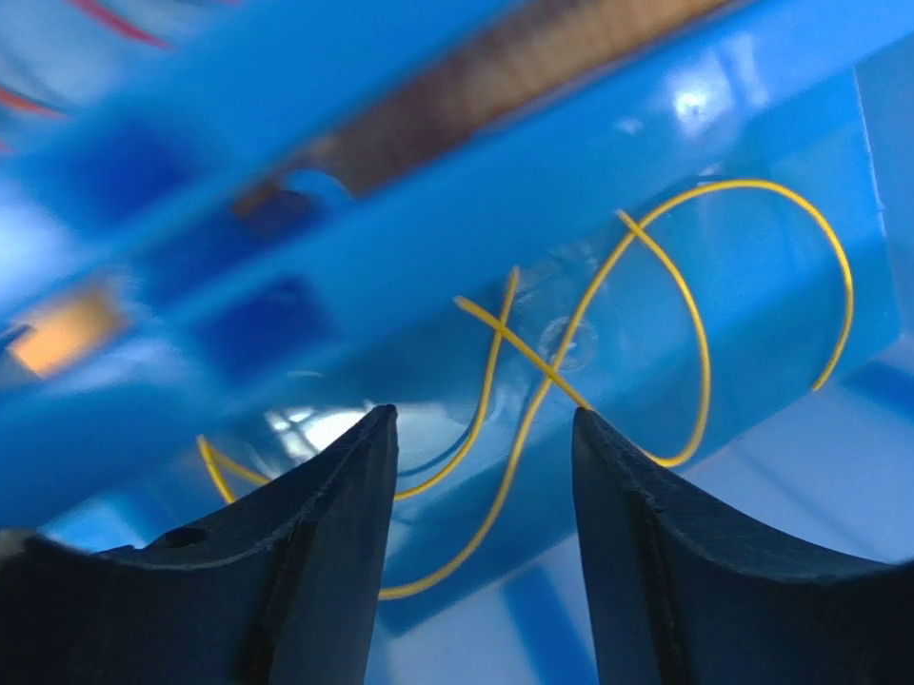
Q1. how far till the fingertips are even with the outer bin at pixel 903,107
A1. Around 7.8 centimetres to go.

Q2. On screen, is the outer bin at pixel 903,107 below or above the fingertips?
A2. The outer bin at pixel 903,107 appears above the fingertips in the image.

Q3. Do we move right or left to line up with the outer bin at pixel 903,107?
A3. right

